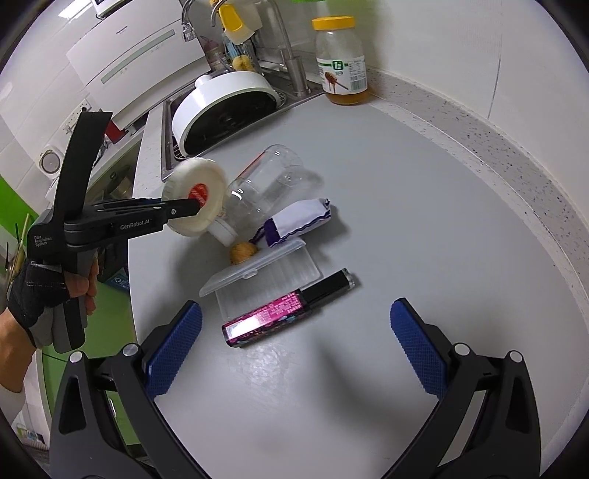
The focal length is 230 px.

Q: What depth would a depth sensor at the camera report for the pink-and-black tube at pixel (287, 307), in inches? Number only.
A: 7.4
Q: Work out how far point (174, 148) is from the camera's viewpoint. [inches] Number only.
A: 18.3
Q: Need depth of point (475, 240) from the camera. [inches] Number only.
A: 7.5
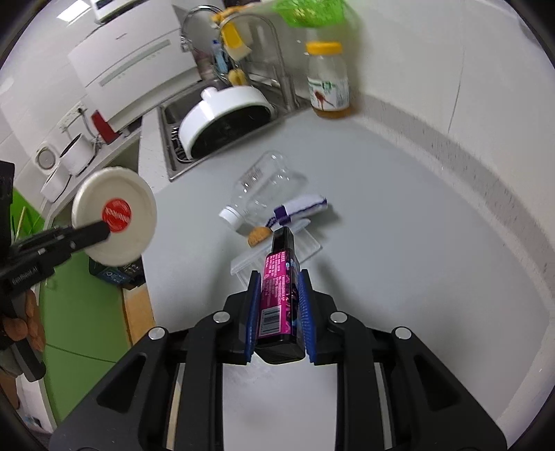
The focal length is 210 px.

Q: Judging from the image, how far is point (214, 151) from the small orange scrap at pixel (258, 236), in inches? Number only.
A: 10.8
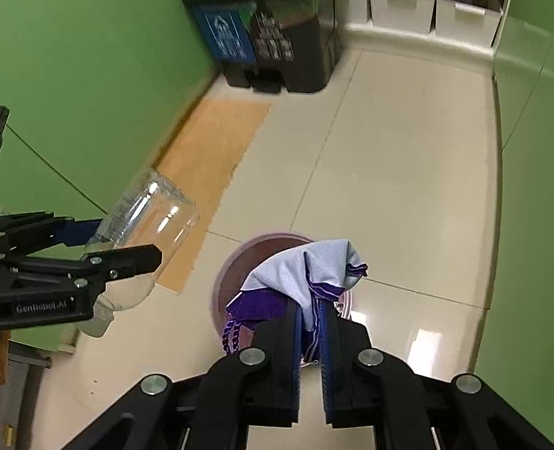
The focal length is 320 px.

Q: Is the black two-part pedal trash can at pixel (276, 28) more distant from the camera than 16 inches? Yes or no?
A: yes
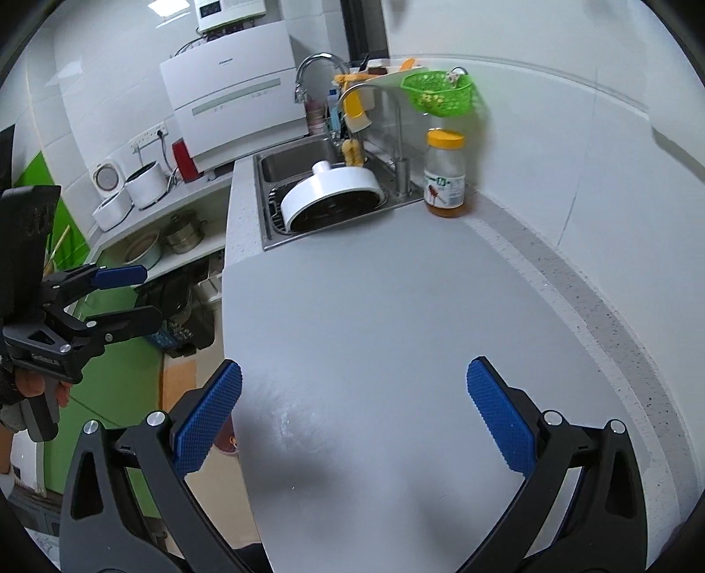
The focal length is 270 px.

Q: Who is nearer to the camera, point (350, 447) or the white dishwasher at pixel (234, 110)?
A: point (350, 447)
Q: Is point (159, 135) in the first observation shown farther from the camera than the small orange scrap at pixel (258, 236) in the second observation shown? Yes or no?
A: yes
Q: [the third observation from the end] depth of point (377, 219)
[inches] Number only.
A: 10.8
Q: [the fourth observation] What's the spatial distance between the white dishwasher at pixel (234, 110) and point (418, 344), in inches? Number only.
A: 44.3
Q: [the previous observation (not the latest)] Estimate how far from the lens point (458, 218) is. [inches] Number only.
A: 25.1
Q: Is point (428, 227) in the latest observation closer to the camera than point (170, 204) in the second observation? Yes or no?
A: no
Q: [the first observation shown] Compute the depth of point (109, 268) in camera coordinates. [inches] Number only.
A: 39.5
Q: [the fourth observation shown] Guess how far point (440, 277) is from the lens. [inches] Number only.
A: 16.9
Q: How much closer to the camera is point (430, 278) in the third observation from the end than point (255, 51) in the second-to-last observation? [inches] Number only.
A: 23.5
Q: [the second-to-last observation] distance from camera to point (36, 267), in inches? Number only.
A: 5.3
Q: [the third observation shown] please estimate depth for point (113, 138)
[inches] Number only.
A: 28.6
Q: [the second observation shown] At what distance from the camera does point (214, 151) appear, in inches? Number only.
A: 17.3
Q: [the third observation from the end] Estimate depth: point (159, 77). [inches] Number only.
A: 29.1
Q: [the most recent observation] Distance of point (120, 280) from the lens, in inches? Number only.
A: 7.3
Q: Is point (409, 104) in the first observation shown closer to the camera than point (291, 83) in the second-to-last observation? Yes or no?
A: yes
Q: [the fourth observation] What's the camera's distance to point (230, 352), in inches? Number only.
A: 15.1
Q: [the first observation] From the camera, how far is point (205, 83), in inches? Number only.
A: 11.6
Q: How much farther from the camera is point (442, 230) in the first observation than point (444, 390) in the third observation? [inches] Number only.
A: 5.7
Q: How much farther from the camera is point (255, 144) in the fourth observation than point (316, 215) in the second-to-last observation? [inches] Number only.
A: 12.6
